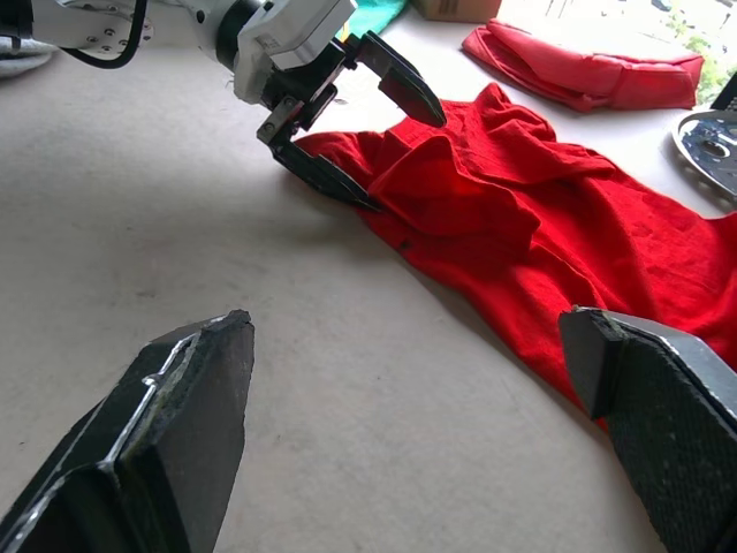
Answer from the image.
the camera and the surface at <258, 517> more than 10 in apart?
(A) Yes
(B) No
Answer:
(B) No
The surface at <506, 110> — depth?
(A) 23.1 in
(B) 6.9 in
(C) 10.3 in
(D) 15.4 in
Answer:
(D) 15.4 in
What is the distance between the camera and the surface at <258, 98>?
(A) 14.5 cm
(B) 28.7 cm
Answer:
(B) 28.7 cm
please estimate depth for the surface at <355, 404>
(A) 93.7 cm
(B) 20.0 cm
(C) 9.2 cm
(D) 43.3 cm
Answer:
(B) 20.0 cm
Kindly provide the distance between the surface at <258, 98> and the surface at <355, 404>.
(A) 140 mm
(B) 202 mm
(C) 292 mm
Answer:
(B) 202 mm
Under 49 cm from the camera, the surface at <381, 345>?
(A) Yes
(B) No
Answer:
(A) Yes
